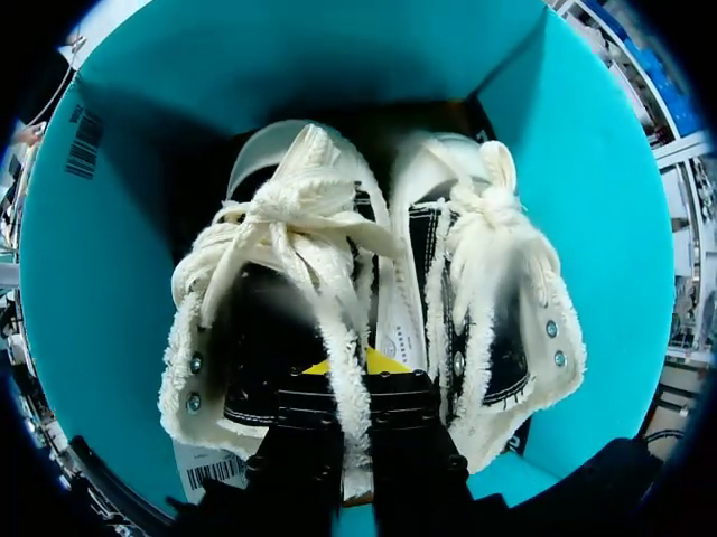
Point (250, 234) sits 80 millimeters from the camera.
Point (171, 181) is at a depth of 128 millimeters.
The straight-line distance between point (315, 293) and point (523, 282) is 107 millimeters.
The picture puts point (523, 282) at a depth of 106 millimeters.
